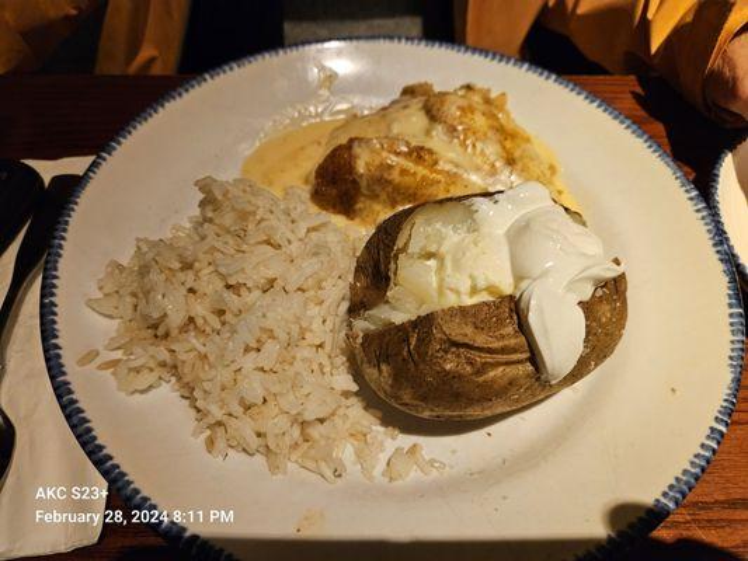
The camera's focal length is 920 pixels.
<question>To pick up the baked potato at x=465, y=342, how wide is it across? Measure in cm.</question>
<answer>8.8 cm</answer>
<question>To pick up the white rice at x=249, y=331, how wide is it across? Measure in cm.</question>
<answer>12.1 cm</answer>
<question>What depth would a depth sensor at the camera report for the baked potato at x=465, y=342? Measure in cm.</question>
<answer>35.0 cm</answer>
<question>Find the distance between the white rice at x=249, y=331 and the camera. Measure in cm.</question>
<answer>38.6 cm</answer>
